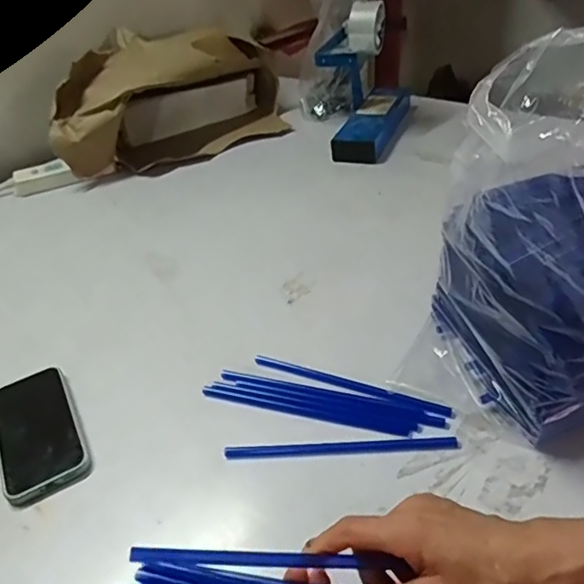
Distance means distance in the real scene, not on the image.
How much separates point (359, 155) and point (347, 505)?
2.235ft

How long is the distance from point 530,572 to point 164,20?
143.1 cm

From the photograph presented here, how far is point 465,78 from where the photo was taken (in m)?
1.868

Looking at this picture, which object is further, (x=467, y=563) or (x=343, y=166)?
(x=343, y=166)

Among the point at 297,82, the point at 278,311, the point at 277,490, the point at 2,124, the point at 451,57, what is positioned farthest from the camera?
the point at 451,57

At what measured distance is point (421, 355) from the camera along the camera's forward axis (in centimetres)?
58.8

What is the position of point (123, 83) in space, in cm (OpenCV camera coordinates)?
(-31.6, -39.1, 101.9)

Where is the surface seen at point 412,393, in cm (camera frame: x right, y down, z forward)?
(12.1, 10.2, 54.5)

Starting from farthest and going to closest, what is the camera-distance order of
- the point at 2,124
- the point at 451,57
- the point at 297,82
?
the point at 451,57 → the point at 297,82 → the point at 2,124

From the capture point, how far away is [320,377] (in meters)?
0.577

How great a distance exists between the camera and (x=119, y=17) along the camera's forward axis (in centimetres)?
130.8

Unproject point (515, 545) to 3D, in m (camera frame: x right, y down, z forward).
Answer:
(0.129, 0.147, 0.315)

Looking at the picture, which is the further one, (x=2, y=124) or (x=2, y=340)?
(x=2, y=124)

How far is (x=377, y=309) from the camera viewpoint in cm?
67.3

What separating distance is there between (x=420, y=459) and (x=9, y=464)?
387mm

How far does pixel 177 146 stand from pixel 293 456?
854 mm

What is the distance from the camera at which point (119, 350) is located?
0.655 metres

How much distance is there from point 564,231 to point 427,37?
1.759 metres

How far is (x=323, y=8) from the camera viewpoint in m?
1.084

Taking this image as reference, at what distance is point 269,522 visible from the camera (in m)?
0.460

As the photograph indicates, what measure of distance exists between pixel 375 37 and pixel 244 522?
855mm

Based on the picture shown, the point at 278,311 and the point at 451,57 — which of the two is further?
the point at 451,57

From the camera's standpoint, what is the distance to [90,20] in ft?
4.200
